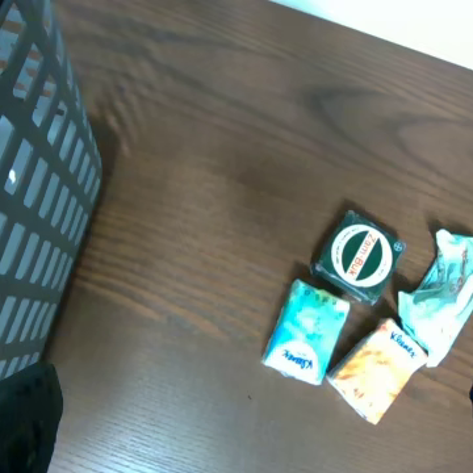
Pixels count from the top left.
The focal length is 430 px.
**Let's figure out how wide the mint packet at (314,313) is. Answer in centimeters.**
Something like 4.9 cm.

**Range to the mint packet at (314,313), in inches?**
Maybe 14.1 in.

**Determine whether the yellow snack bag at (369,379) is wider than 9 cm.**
no

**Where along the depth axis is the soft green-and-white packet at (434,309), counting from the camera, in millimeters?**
It's 362 mm away.

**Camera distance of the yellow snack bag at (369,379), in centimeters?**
Around 35.1 cm.

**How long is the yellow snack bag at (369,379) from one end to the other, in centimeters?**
It comes to about 7.4 cm.

